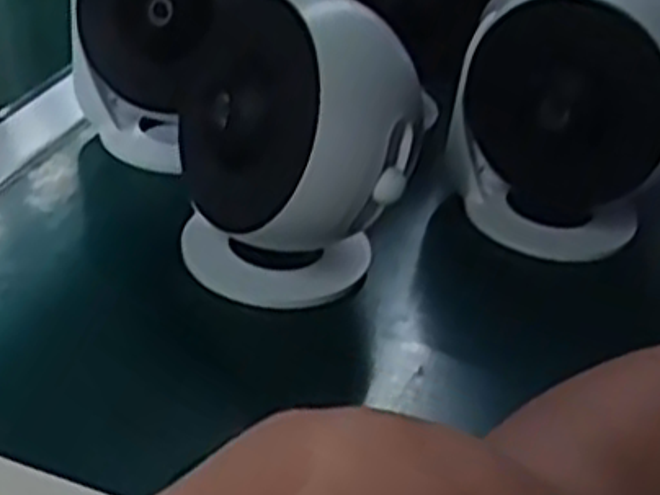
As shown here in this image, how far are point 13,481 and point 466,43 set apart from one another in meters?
0.360

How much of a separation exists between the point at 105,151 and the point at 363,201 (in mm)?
205

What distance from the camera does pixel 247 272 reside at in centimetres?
49.6

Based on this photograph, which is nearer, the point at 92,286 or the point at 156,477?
the point at 156,477

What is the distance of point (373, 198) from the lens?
45.6 centimetres

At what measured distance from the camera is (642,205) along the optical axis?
554mm

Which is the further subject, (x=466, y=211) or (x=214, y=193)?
(x=466, y=211)

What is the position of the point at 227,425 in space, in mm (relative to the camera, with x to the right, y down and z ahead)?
(-43, 75, 435)

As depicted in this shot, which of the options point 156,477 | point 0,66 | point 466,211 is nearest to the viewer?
point 156,477

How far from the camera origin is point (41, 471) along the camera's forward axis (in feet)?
1.242

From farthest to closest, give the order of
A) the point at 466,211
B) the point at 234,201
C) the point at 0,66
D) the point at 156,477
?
the point at 0,66 > the point at 466,211 > the point at 234,201 > the point at 156,477

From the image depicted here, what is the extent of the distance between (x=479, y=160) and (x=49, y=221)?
0.765 ft

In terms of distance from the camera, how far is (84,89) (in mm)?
597

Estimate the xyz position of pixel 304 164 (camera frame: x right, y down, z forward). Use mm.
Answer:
(-11, -34, 429)

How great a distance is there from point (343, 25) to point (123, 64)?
170mm

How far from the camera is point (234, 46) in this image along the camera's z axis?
1.475 feet

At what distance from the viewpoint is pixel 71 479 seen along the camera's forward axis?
377 mm

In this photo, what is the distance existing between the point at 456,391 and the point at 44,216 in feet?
0.750

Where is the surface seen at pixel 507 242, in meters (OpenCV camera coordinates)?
(0.094, -0.002, 0.565)

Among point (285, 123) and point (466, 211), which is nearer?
point (285, 123)

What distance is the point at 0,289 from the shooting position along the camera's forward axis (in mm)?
473

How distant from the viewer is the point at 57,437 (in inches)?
15.86
